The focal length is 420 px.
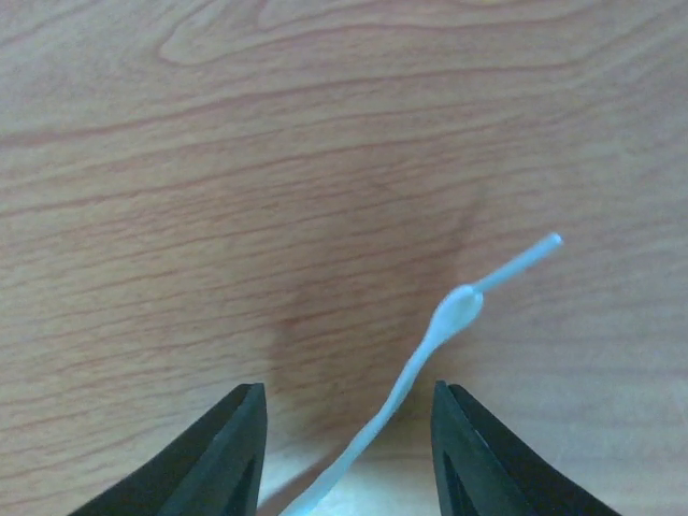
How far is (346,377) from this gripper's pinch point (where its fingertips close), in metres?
0.010

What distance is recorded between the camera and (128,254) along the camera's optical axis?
109 mm

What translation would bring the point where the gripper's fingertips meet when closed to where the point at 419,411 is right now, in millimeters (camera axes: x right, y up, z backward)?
(17, -4, -8)

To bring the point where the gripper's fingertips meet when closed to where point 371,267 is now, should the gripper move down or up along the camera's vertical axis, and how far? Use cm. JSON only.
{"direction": "up", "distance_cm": 3.1}

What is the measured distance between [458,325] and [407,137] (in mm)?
47

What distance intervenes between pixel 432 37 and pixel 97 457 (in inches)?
5.42

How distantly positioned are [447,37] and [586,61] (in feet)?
0.107

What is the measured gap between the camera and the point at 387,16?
101 mm

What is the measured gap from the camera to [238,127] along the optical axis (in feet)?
0.344

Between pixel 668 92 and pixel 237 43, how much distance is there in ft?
0.337

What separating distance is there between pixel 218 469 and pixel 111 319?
6.5cm

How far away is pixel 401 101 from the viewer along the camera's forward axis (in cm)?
10.1

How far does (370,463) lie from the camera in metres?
0.105

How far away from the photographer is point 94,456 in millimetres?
111

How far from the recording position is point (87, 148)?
0.109 m

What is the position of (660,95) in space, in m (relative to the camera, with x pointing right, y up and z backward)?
(0.073, 0.037, -0.096)

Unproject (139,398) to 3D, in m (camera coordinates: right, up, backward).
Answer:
(-0.054, -0.037, -0.109)

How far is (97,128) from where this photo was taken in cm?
10.8

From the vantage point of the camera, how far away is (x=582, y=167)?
9.8 cm

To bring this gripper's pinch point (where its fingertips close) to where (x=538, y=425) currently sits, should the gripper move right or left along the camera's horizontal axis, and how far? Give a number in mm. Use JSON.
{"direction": "right", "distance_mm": 46}

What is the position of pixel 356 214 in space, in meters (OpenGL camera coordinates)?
(0.003, 0.010, -0.103)

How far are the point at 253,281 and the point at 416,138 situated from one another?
5.3 centimetres
